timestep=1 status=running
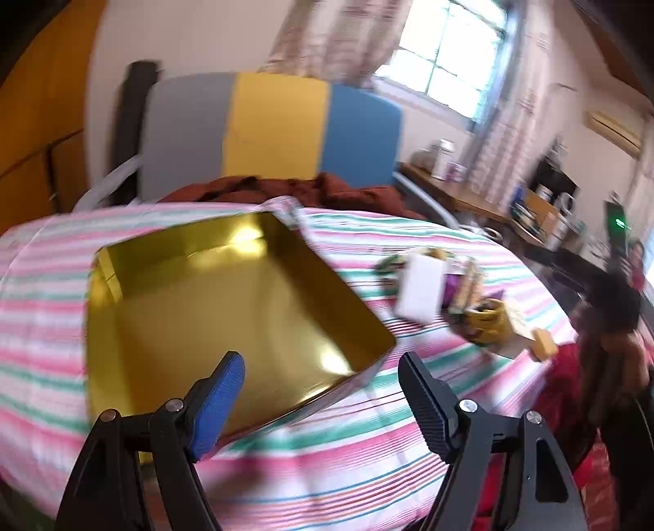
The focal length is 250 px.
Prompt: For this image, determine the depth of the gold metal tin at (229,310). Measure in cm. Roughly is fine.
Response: Roughly 28 cm

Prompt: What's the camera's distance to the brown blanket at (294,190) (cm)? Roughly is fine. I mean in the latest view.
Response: Roughly 84 cm

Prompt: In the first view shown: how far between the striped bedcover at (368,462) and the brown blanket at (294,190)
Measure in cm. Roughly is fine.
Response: Roughly 83 cm

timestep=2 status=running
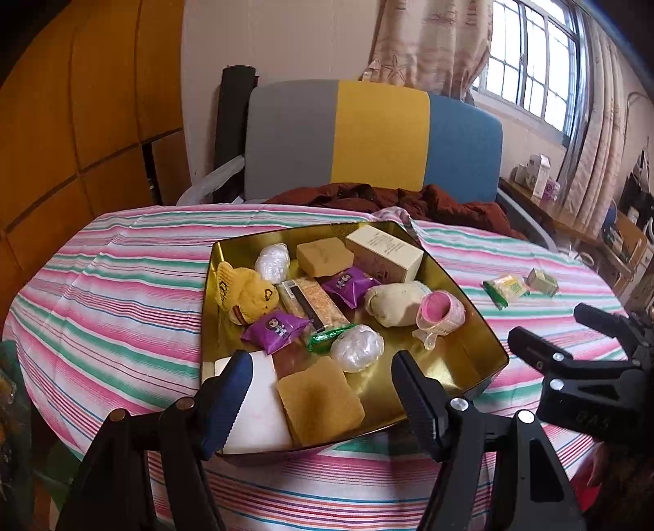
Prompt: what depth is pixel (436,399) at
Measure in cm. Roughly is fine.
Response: Roughly 8 cm

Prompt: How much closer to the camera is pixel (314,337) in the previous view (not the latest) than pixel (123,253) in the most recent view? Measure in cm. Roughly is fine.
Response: 12 cm

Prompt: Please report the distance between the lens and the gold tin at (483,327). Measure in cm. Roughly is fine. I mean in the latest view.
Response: Roughly 23 cm

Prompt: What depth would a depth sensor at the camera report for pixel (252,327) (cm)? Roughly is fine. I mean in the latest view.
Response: Roughly 25 cm

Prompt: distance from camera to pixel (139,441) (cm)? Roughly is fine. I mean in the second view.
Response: Roughly 6 cm

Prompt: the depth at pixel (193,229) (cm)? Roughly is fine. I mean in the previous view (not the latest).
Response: Roughly 31 cm

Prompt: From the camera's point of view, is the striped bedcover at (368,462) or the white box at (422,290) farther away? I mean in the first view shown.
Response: The white box

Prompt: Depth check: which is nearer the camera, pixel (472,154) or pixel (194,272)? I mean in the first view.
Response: Pixel (194,272)

